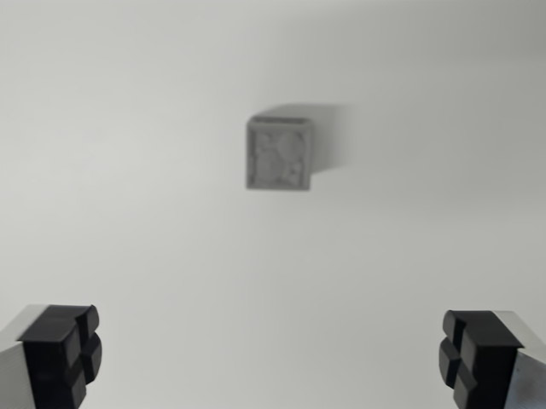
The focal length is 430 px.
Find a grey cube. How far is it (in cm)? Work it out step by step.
Pixel: (279, 142)
Opposite edges: (247, 153), (311, 153)
Apparent size = 311 - 247 = 64 px
Physical size ~ 5.2 cm
Distance = focal length * physical size / apparent size = 430 * 5.2 / 64 = 34.9 cm
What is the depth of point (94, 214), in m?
0.418
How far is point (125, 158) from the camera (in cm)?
40.3
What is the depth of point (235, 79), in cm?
38.2
